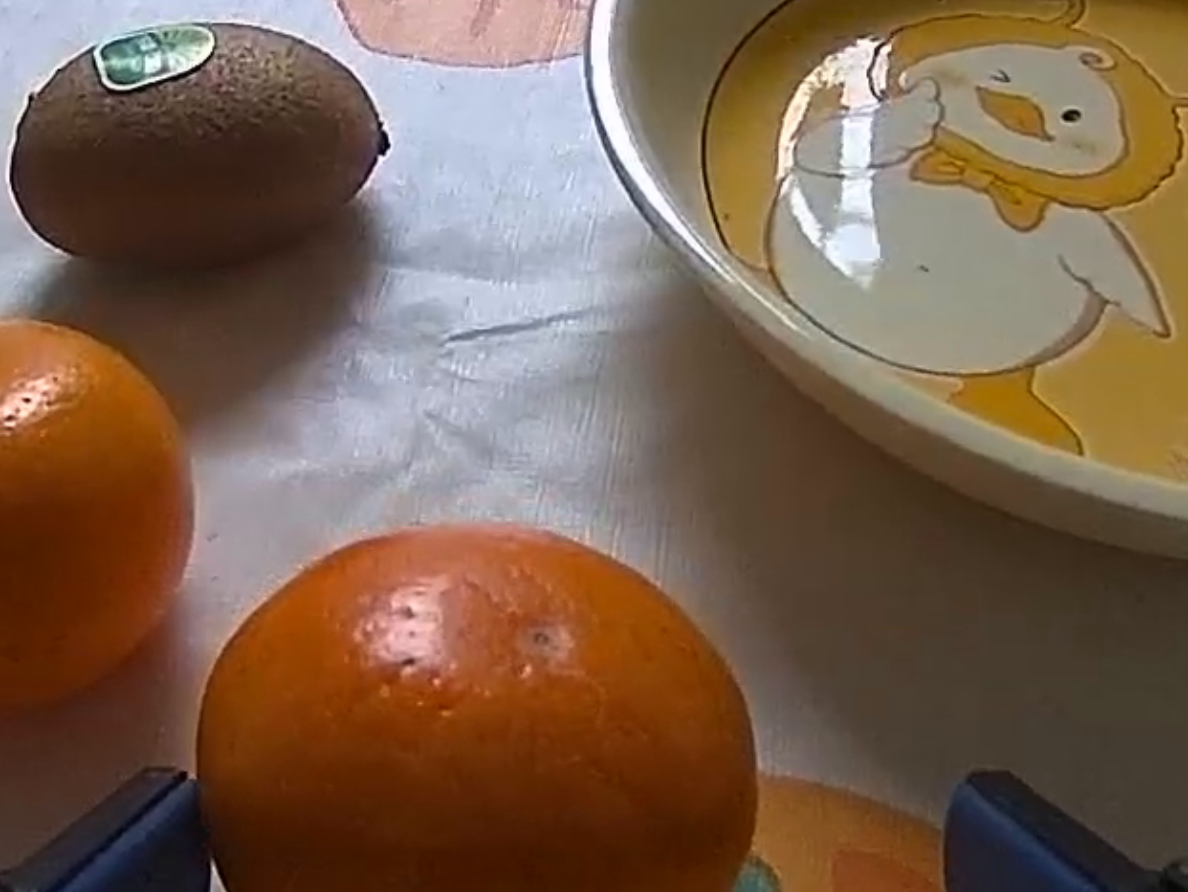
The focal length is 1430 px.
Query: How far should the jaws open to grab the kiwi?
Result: about 1.6 inches
